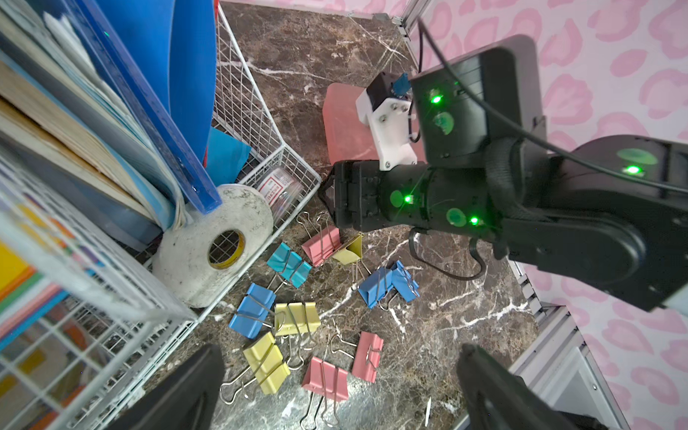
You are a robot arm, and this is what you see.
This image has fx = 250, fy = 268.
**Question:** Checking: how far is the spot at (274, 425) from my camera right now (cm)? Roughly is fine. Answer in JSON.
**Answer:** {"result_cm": 27}

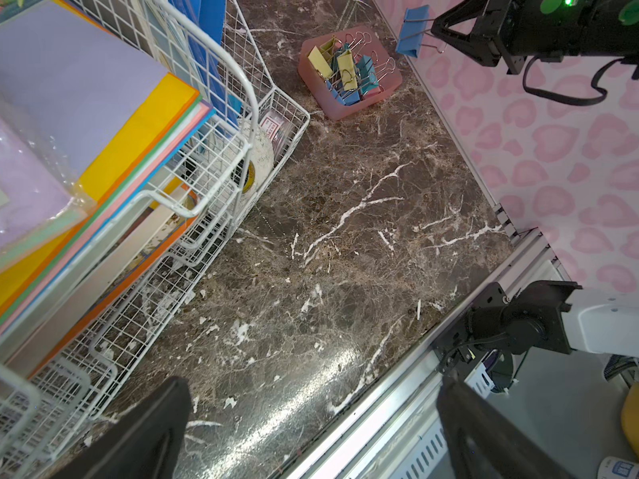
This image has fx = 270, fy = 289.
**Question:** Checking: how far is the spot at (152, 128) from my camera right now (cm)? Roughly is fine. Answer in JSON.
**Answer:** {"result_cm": 15}

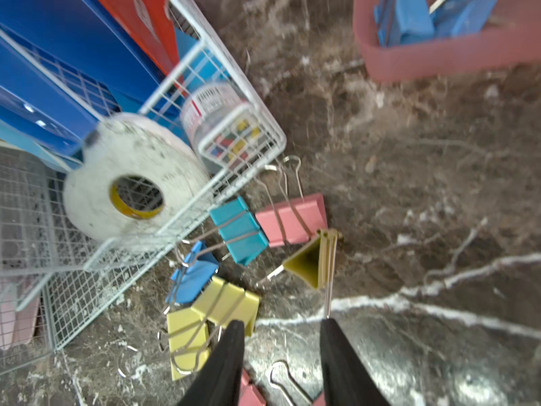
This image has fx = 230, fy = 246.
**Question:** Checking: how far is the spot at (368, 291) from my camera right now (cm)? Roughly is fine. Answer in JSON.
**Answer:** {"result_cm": 16}

